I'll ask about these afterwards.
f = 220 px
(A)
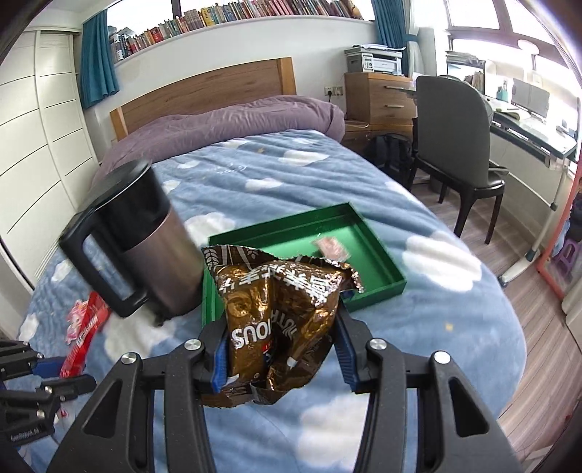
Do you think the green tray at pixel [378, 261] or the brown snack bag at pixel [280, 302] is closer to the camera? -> the brown snack bag
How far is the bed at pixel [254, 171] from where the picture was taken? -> 70.5 cm
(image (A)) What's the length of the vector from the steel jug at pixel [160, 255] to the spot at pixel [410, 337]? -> 35.4 cm
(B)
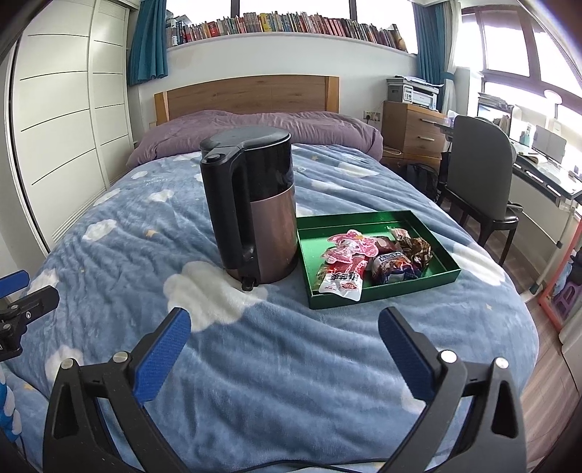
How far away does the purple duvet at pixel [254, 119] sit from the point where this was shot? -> 125.3 cm
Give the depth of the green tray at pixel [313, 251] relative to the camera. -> 43.8 cm
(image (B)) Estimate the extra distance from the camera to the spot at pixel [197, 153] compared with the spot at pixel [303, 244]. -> 65.2 cm
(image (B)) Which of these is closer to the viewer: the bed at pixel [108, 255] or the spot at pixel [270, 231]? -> the spot at pixel [270, 231]
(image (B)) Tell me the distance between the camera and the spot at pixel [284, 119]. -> 120.6 cm
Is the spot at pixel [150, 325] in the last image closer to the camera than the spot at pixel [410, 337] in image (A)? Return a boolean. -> false
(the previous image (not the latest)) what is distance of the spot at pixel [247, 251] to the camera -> 11.8 cm
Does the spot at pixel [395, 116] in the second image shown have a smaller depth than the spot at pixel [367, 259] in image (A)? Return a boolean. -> false
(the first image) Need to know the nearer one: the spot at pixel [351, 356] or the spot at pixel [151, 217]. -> the spot at pixel [351, 356]
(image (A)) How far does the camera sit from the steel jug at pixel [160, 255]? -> 27.3 cm
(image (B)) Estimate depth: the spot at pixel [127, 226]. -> 52.4 cm
